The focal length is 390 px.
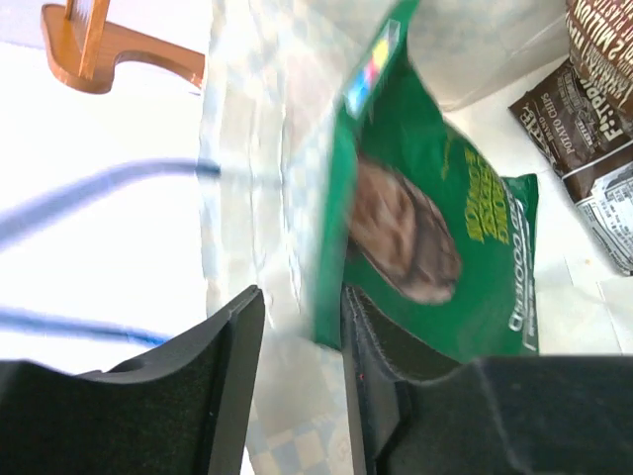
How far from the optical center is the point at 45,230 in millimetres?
407

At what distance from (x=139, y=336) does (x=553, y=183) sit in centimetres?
42.1

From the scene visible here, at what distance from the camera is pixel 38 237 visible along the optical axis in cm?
39.8

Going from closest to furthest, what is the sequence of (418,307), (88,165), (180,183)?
(418,307), (88,165), (180,183)

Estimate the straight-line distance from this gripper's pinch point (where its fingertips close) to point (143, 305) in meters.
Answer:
0.338

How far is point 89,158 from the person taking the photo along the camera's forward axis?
1.574 feet

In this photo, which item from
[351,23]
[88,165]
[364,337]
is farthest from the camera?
[88,165]

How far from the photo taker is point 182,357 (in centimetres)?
7.7

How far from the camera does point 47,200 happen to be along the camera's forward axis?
423 mm

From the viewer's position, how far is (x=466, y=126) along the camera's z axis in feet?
1.218

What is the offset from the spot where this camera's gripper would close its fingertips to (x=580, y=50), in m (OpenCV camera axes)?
(0.146, -0.121, 0.056)

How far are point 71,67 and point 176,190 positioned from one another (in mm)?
260

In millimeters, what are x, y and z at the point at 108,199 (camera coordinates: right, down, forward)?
(-256, -52, 466)

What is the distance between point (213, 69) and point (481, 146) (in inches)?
10.47

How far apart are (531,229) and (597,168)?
0.068 metres

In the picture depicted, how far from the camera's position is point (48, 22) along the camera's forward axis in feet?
0.999

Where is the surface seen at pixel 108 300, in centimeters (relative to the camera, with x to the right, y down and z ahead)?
(-22.4, 6.1, 40.7)

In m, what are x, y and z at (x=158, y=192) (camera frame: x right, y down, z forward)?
(-0.214, -0.067, 0.513)

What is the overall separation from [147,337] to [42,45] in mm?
404

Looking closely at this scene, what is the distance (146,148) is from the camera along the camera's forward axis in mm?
540

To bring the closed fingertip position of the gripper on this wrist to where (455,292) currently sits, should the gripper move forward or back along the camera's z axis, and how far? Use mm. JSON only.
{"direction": "forward", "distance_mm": 61}

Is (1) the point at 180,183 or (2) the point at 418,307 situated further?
(1) the point at 180,183

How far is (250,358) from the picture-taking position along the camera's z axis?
0.120 meters

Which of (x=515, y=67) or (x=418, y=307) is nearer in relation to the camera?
(x=418, y=307)

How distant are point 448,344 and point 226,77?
0.580 ft

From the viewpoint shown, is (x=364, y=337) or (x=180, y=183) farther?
(x=180, y=183)

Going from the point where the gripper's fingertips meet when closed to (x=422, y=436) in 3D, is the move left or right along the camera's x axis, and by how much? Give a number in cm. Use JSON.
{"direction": "right", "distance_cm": 2.1}
